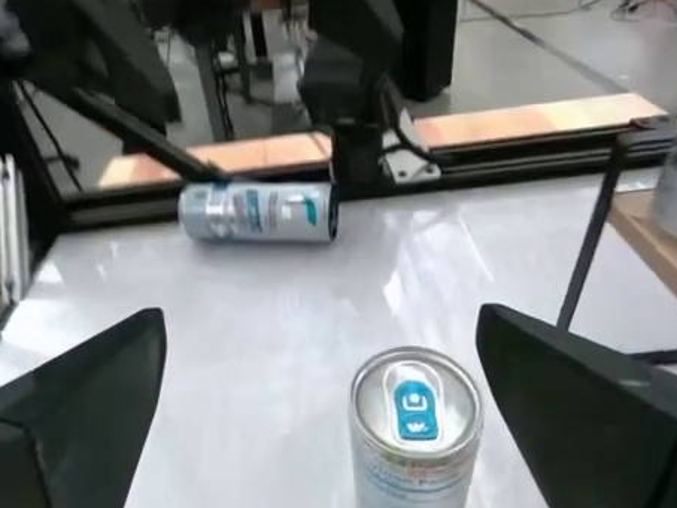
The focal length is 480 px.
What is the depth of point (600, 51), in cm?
276.2
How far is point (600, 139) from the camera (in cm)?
54.8
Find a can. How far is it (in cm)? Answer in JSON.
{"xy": [416, 410], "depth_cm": 18.7}
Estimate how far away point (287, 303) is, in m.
0.44
